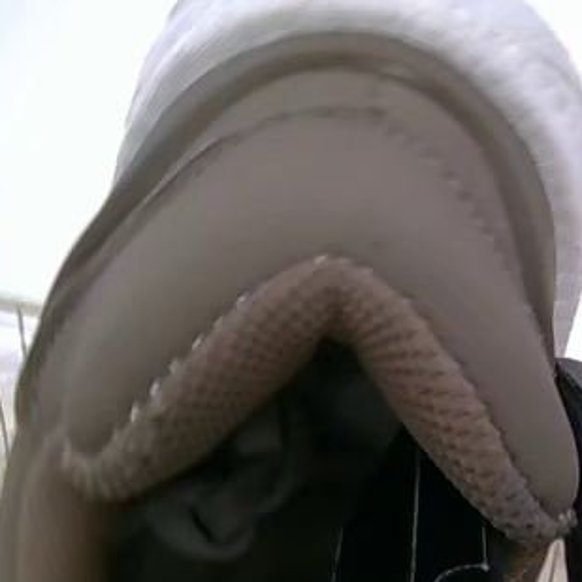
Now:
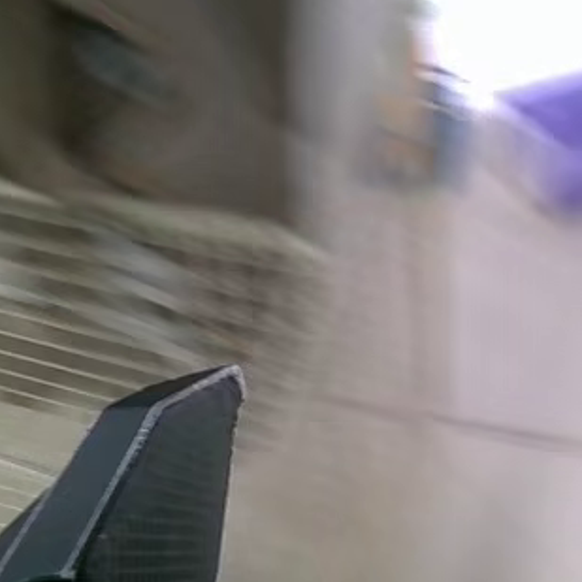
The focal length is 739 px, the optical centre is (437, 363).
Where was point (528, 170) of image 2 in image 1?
hidden
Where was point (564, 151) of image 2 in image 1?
hidden
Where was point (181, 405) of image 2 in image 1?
on the gripper
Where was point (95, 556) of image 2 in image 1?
on the gripper
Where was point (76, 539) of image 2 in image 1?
on the gripper
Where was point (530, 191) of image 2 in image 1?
hidden
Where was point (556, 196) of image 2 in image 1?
hidden
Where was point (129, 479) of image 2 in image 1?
on the gripper
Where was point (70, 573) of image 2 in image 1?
on the gripper
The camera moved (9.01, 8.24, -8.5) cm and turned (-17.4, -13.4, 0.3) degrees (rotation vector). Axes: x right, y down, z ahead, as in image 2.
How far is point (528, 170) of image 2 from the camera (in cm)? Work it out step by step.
Same point in image 1: hidden, so can't triangulate
Depth ≈ 53.6 cm
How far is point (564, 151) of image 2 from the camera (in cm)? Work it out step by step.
Same point in image 1: hidden, so can't triangulate
Depth ≈ 52.2 cm
